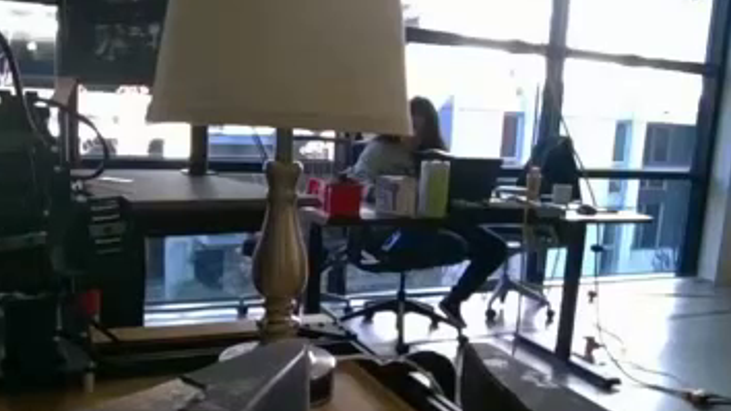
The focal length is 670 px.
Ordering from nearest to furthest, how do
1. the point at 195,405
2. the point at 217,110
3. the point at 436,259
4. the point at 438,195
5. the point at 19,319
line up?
the point at 195,405 < the point at 217,110 < the point at 19,319 < the point at 438,195 < the point at 436,259

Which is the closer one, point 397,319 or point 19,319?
point 19,319

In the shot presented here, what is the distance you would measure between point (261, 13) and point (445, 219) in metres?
2.135

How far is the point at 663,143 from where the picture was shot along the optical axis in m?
4.804

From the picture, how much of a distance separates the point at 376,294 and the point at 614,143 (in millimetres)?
2086

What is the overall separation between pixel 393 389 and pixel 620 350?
10.190 ft

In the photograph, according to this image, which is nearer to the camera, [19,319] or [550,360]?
[19,319]

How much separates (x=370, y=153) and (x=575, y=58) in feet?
7.438

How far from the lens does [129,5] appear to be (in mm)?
1261

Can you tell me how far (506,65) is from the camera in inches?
158.36

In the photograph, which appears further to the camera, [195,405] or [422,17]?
[422,17]

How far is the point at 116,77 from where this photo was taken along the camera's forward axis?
131.5 cm

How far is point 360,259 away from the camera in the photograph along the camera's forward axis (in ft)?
10.226

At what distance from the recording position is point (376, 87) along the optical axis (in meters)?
0.593

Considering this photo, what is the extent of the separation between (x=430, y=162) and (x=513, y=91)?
170.3 centimetres

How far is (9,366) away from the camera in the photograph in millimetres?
650

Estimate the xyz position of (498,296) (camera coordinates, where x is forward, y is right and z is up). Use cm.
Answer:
(392.2, 77.0, -53.5)

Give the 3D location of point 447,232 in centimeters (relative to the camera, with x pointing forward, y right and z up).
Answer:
(309.2, 36.8, -12.7)

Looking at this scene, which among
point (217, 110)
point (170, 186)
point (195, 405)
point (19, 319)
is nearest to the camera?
point (195, 405)

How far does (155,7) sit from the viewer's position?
1222mm

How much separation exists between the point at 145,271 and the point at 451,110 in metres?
3.007

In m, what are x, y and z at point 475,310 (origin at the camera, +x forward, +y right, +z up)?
(3.822, 0.624, -0.604)

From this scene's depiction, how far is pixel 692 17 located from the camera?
186.15 inches
